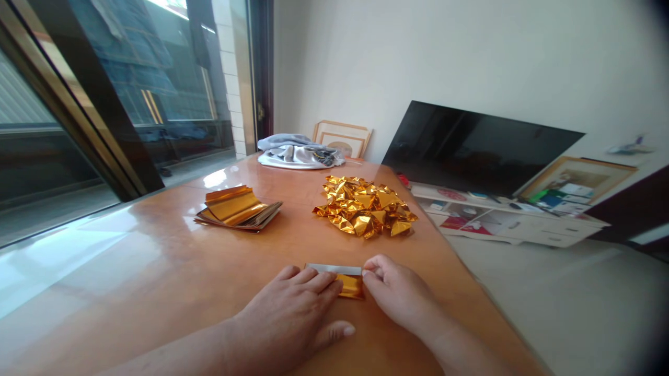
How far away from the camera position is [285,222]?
42.8cm

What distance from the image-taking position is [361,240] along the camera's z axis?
407 mm

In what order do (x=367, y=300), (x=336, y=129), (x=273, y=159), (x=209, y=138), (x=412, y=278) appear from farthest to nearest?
(x=336, y=129) > (x=209, y=138) > (x=273, y=159) > (x=367, y=300) > (x=412, y=278)

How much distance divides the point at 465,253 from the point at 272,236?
7.173ft

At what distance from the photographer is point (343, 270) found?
0.304m

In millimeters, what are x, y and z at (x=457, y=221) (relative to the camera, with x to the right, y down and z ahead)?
(1336, 415, 1843)

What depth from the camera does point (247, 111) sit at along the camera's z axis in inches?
45.33

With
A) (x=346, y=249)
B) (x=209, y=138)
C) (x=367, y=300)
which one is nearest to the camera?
(x=367, y=300)

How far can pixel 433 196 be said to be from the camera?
4.575ft

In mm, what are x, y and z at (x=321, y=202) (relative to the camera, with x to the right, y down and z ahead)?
(-48, 42, 539)

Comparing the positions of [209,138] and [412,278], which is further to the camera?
[209,138]

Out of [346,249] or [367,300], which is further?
[346,249]

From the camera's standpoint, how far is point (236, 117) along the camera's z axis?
49.28 inches

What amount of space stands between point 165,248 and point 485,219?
7.485ft

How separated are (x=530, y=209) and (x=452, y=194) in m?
0.817

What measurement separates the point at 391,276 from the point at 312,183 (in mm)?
509

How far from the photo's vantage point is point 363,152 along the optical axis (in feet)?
5.001

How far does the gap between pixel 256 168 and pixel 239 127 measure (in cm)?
42.5

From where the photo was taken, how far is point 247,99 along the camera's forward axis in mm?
1086

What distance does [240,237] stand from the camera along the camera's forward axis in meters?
0.363

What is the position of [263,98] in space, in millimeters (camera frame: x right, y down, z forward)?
(-486, -842, 1116)

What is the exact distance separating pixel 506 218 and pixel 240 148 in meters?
2.573

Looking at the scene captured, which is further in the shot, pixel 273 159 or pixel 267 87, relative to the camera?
pixel 267 87
